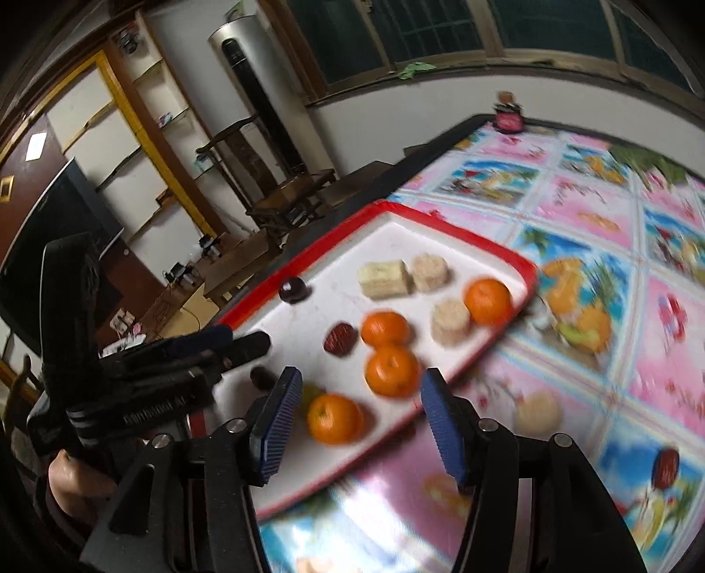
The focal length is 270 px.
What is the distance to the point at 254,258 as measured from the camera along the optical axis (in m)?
1.046

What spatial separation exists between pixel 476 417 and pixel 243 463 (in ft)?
0.251

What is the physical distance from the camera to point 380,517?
5.10 inches

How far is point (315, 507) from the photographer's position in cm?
14.5

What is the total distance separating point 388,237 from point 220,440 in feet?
0.894

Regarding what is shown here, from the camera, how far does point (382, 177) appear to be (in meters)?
0.423

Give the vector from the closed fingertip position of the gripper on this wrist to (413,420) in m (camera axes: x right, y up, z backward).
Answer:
(0.035, -0.042, -0.038)

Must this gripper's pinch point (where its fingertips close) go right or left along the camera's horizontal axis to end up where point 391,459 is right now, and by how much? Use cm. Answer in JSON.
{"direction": "right", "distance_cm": 2.0}

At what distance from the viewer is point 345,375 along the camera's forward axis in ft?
0.672

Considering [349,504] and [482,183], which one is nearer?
[349,504]

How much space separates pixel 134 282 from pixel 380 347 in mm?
2073

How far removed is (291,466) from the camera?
0.168 m

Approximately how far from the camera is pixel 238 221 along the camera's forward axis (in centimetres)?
184.7

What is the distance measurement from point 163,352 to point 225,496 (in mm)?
170

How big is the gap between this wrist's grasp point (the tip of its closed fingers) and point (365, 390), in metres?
0.067

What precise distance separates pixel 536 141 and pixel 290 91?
1736mm

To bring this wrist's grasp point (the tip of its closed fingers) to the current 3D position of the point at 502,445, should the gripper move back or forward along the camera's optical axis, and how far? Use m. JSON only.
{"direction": "back", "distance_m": 0.065}

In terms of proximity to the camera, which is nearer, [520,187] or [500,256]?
[500,256]

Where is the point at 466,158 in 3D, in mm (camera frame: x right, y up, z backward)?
(177, 241, -378)

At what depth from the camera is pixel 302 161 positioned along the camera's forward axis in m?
1.636

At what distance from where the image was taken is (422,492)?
0.436 ft

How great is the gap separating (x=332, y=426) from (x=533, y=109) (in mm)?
1360

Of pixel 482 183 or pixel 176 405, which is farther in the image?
pixel 482 183

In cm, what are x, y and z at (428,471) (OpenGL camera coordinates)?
(4.2, -10.4, -14.1)

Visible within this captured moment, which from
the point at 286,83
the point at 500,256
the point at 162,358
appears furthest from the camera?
the point at 286,83

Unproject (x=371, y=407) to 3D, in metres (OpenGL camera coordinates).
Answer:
(0.008, -0.073, -0.181)

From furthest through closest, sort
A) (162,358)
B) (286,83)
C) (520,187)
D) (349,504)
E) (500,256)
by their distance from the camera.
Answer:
(286,83) > (520,187) > (500,256) > (162,358) > (349,504)
